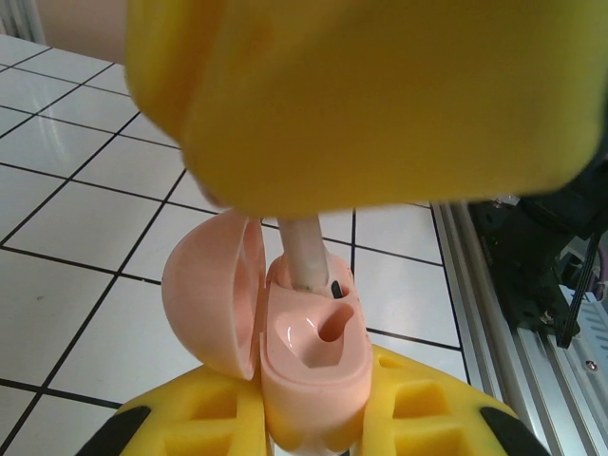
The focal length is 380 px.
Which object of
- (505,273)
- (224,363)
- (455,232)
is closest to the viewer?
(224,363)

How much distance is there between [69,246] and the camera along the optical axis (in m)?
0.32

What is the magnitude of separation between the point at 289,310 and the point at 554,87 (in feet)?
0.19

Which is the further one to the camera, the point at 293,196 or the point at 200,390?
the point at 200,390

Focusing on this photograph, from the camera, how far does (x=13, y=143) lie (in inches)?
15.96

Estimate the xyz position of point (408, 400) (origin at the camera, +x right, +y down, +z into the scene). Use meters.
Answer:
(0.020, 0.032, 0.069)

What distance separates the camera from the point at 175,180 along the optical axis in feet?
1.36

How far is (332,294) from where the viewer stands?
0.08 m

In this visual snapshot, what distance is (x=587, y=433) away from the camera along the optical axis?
0.29 metres

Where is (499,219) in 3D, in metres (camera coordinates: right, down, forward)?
(0.246, -0.013, 0.466)

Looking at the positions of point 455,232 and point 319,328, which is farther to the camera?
point 455,232

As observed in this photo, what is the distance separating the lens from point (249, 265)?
3.11 inches

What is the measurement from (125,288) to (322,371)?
0.28m

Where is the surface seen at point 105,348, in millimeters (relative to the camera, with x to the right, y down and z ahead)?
(-139, 84, 265)

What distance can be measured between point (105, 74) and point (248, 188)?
2.101 feet

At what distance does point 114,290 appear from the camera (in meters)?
0.30

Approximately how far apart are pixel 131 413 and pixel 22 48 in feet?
2.34

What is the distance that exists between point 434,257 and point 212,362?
1.228 feet

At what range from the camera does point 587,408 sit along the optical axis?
306mm

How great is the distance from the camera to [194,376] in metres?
0.07

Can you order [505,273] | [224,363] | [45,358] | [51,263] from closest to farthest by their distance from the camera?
[224,363]
[45,358]
[51,263]
[505,273]

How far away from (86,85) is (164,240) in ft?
1.09

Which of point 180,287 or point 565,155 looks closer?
point 565,155
